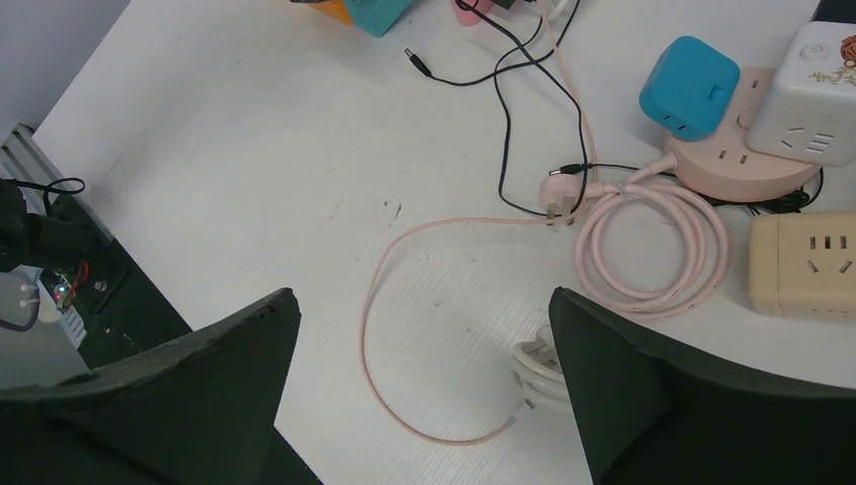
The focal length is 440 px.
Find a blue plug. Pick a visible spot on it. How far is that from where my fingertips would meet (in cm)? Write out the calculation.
Where the fingertips would meet: at (425, 298), depth ~ 14.9 cm
Blue plug: at (687, 91), depth ~ 29.8 cm
Forward = object depth - fingertip depth = 29.8 - 14.9 = 14.9 cm
Right of the fingertips ~ 18.0 cm
Down from the fingertips ~ -12.5 cm
Straight-line distance = sqrt(forward**2 + right**2 + down**2) = sqrt(14.9**2 + 18.0**2 + (-12.5)**2) = 26.5 cm
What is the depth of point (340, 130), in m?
0.468
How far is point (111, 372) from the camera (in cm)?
7.9
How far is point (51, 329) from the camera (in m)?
0.551
